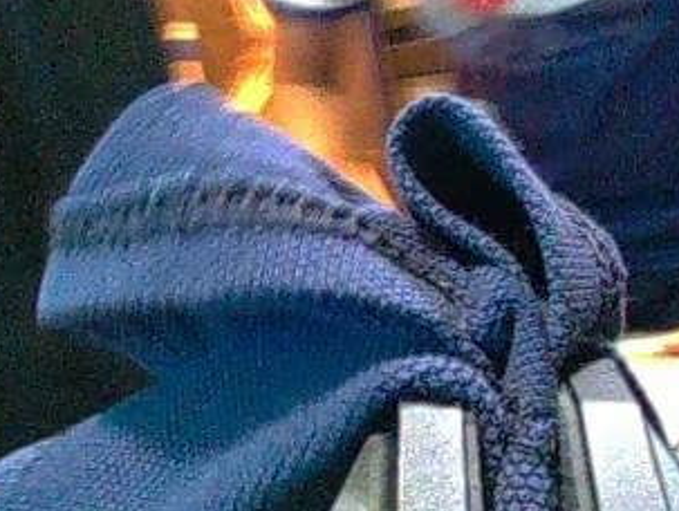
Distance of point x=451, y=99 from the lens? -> 9.9 cm
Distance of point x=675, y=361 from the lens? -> 50.5 cm
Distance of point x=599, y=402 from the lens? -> 8.6 cm
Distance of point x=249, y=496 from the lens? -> 9.1 cm
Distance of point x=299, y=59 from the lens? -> 73.7 cm
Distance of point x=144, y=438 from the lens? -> 11.2 cm
